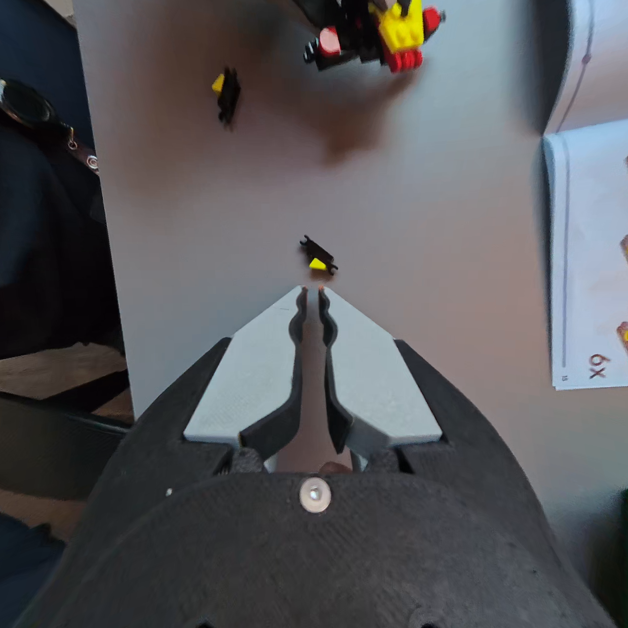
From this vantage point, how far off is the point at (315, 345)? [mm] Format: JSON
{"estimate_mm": 163}

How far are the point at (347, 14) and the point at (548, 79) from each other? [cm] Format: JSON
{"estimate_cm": 10.7}

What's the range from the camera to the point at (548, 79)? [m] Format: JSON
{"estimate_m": 0.132}

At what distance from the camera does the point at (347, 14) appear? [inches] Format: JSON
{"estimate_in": 4.3}

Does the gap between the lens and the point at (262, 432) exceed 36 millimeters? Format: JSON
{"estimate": true}

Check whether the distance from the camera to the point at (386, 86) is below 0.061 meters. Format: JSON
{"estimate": false}

